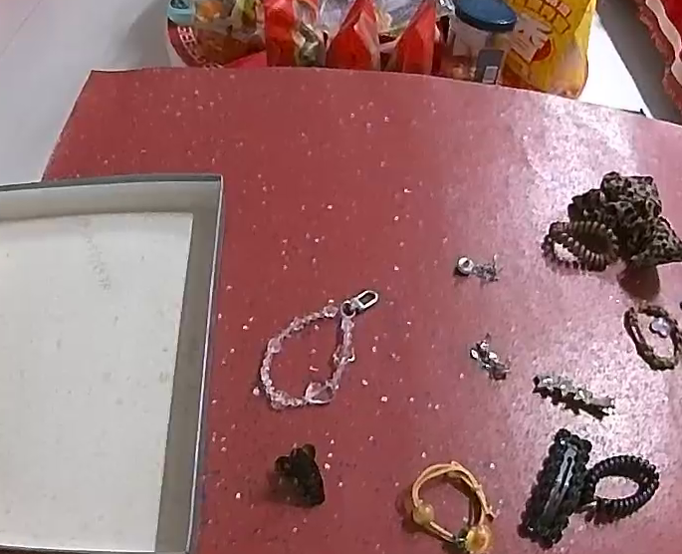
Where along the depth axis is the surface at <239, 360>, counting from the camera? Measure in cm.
I'd estimate 42 centimeters.
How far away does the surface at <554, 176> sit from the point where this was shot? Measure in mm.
553 millimeters, roughly.
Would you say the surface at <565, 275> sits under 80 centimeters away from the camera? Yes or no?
yes
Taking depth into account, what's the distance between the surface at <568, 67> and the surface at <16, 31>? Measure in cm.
About 169 centimeters.
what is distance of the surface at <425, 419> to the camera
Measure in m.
Roughly 0.40 meters from the viewpoint.
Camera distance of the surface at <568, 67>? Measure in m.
Approximately 0.90 meters.
